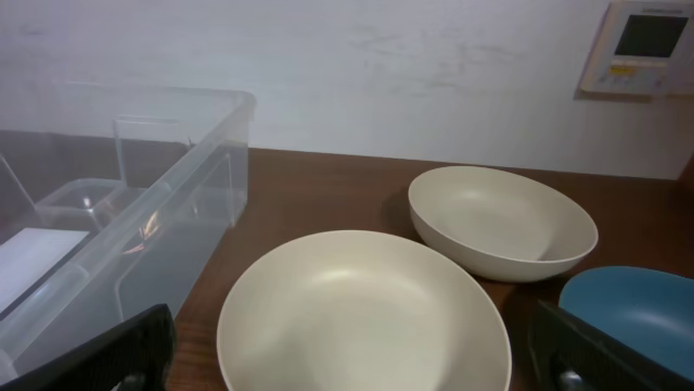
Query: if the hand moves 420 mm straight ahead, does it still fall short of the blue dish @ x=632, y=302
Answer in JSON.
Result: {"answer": false}
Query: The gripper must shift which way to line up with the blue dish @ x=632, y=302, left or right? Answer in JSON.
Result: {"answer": "right"}
